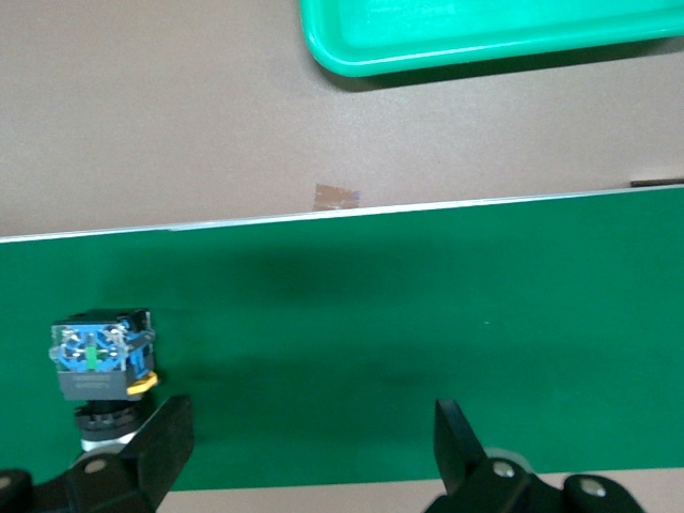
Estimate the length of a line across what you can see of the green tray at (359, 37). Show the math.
Actual span ~ 19.7 cm
Edge pixels: (306, 37), (657, 37)
Span in pixels = 657 - 306 = 351 px
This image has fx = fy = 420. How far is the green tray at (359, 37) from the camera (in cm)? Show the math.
Depth = focal length * actual span / span in pixels = 420 * 19.7 / 351 = 23.6 cm
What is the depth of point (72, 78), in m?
0.267
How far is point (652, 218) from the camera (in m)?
0.198
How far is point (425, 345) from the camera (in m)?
0.213
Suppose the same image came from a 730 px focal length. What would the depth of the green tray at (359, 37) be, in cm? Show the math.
Depth = focal length * actual span / span in pixels = 730 * 19.7 / 351 = 41.0 cm
